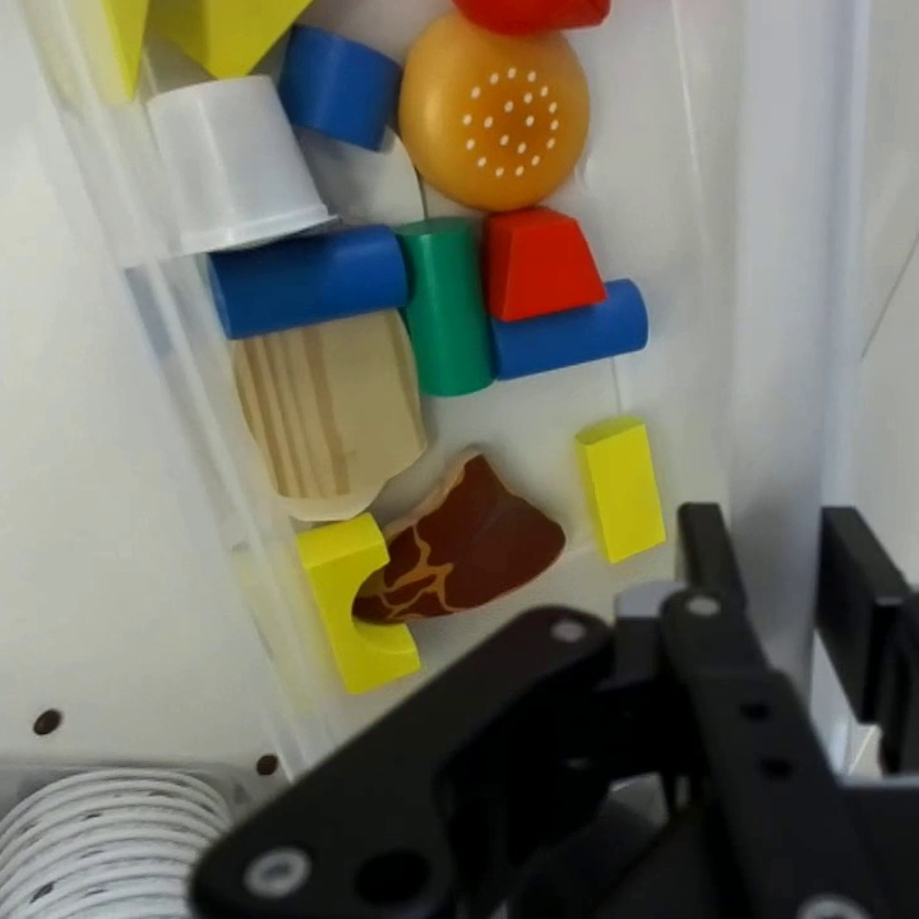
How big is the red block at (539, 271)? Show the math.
Real size ≈ 3.8 cm
Edges: (526, 210), (549, 313)
Size in the image = √((549 - 526)² + (313 - 210)²) = 106 px
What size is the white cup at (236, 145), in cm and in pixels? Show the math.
Real size ≈ 4.7 cm
Edges: (221, 80), (260, 241)
Size in the image = √((260 - 221)² + (241 - 80)²) = 166 px
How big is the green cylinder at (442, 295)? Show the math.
Real size ≈ 6.3 cm
Edges: (432, 220), (456, 394)
Size in the image = √((456 - 432)² + (394 - 220)²) = 176 px
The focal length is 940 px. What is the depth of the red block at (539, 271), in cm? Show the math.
Depth = focal length × real size / size in the image = 940 × 3.8 / 106 = 33.7 cm
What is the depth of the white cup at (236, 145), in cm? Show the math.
Depth = focal length × real size / size in the image = 940 × 4.7 / 166 = 26.6 cm
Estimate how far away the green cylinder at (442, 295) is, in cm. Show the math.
Depth = focal length × real size / size in the image = 940 × 6.3 / 176 = 33.6 cm
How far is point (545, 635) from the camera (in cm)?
11.8
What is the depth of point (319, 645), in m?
0.393
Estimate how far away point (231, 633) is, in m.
0.374
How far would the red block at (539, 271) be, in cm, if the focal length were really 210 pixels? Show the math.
Depth = focal length × real size / size in the image = 210 × 3.8 / 106 = 7.5 cm
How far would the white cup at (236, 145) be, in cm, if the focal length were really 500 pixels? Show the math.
Depth = focal length × real size / size in the image = 500 × 4.7 / 166 = 14.2 cm
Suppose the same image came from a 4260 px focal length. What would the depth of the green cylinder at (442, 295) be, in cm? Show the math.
Depth = focal length × real size / size in the image = 4260 × 6.3 / 176 = 152.5 cm
